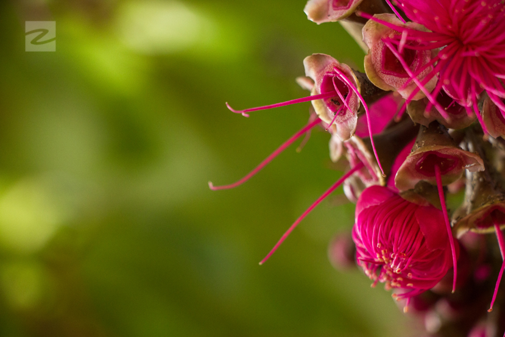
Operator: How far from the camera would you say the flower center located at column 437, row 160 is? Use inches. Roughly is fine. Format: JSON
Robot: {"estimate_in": 5}
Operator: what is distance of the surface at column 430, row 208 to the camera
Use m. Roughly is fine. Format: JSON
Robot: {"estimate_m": 0.14}
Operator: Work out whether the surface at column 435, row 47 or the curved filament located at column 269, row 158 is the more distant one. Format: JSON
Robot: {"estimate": "curved filament located at column 269, row 158"}
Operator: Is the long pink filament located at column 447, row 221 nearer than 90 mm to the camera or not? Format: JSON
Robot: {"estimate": false}
